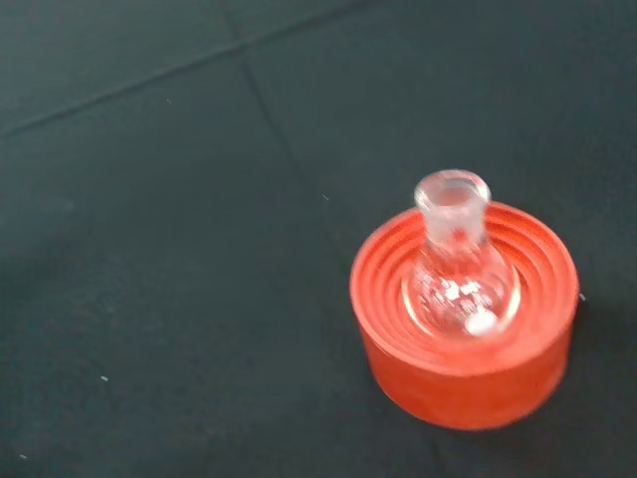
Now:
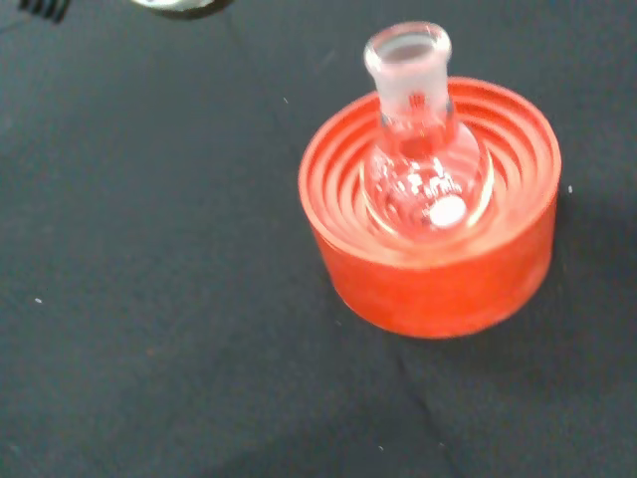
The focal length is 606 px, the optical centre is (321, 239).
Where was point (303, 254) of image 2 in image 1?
[345, 343]
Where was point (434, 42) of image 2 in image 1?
[475, 189]
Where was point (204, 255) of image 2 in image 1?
[255, 339]
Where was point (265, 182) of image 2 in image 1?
[308, 272]
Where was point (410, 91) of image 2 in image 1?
[454, 227]
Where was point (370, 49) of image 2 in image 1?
[422, 190]
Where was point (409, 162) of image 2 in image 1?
[448, 281]
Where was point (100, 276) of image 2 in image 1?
[160, 354]
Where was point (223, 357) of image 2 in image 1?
[276, 437]
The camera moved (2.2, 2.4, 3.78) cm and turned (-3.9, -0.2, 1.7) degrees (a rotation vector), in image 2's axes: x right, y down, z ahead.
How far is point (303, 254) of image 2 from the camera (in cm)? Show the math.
Match in image 1: (345, 343)
Lens distortion: small
With the camera's turn undone = (345, 343) rotated by (3.9, 0.2, -1.7) degrees = (349, 300)
Shift in x = 349 - 303 = 46 px
Pixels from centre = 349 - 321 = 28 px
Depth = (focal length * move right - pixels from centre * move ahead) / shift = (606 * 2.2 - 28 * 3.78) / 46 = (1333.2 - 105.84) / 46 = 1227.36 / 46 = 26.7 cm
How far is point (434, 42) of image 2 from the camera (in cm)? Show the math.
Match in image 1: (475, 189)
Lens distortion: small
With the camera's turn undone = (475, 189) rotated by (3.9, 0.2, -1.7) degrees = (476, 142)
Shift in y = 142 - 42 = 100 px
Pixels from centre = 142 - 239 = -97 px
Depth = (focal length * move down - pixels from centre * move ahead) / shift = (606 * 2.4 - (-97) * 3.78) / 100 = (1454.4 - (-366.66)) / 100 = 1821.06 / 100 = 18.2 cm
